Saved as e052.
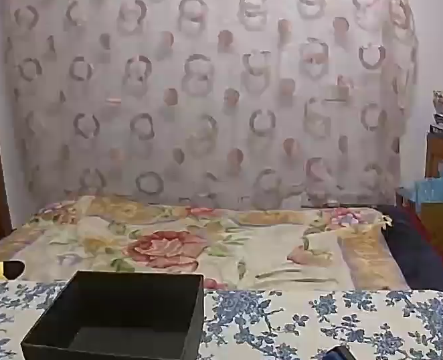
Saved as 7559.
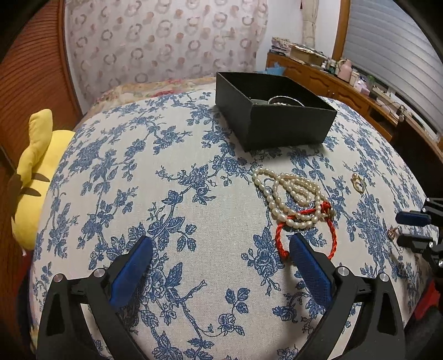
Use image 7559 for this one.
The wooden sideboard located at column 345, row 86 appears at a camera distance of 0.9 m.
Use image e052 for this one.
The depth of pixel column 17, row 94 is 2.2 m.
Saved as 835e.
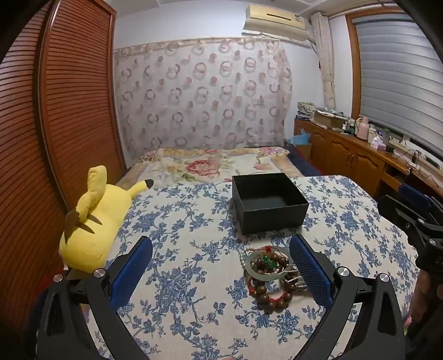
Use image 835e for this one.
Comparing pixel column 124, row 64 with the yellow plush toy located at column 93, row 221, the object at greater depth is pixel column 124, row 64.
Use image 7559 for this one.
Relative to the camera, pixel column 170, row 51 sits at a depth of 1.4 m.
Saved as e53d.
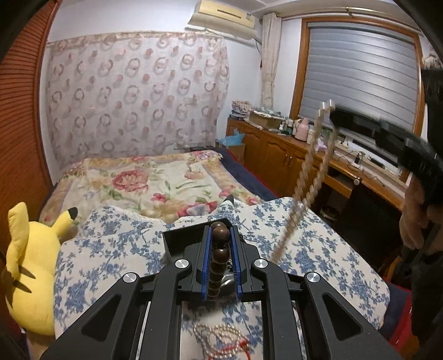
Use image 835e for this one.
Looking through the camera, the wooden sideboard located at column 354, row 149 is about 1.2 m away.
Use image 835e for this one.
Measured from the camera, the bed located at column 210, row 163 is 1.3 m away.
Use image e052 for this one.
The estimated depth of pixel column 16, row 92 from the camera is 2.2 m.
